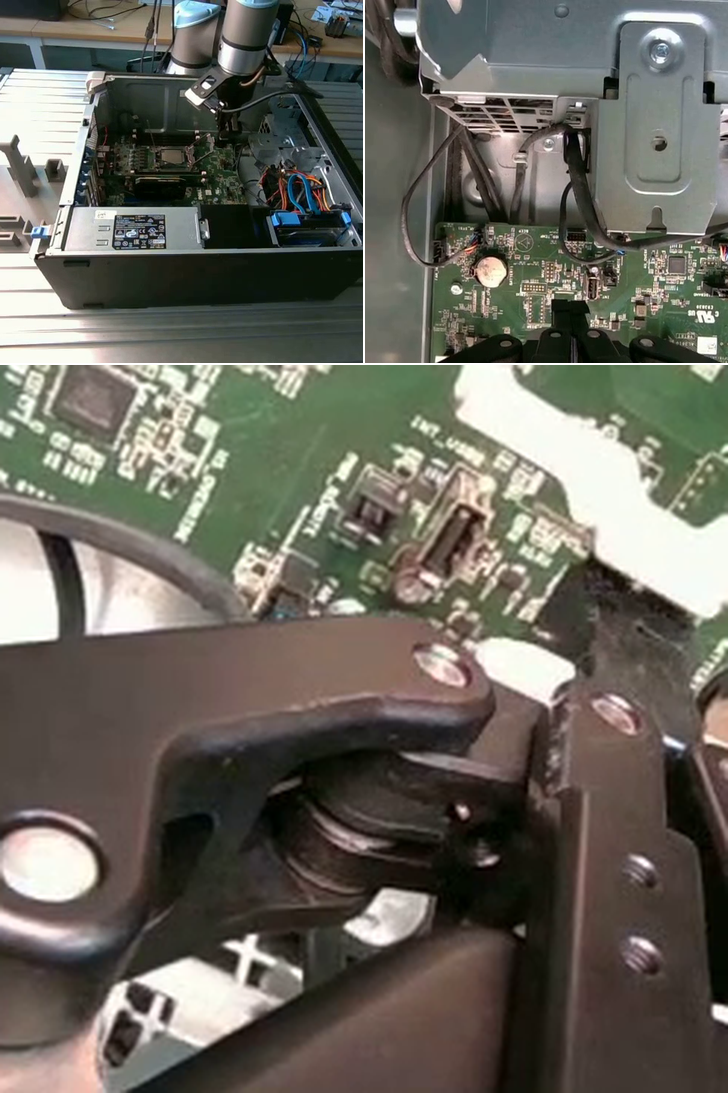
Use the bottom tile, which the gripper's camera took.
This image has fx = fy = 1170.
(1) Please give distance of the cpu cover seen at (649, 543) from the surface at (303, 454). In mm, please.
Solution: 58
(2) Please give distance of the surface at (386, 448) from the surface at (652, 1065). In mm, please.
Solution: 131
(3) Please give distance of the surface at (635, 1088) from the surface at (588, 854). In mm, please.
Solution: 26
(4) Please give distance of the surface at (30, 1009) from the surface at (206, 789). In mm, please.
Solution: 26
(5) What's the distance to the cpu cover seen at (649, 543) from the camera position (mm)?
Solution: 185
